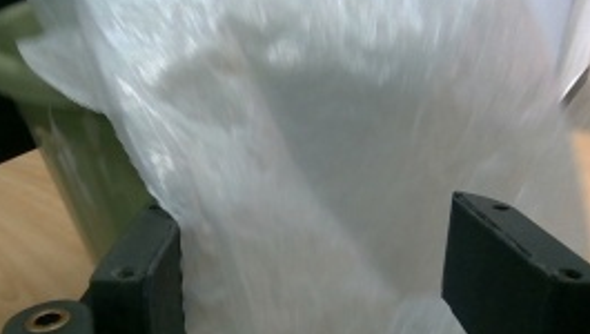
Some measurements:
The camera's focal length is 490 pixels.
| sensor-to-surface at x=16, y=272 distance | 361 mm |
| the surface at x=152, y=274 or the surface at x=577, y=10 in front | The surface at x=152, y=274 |
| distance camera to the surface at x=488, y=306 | 85 mm |
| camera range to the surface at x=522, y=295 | 75 mm |
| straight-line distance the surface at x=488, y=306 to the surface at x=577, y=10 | 1941 mm |
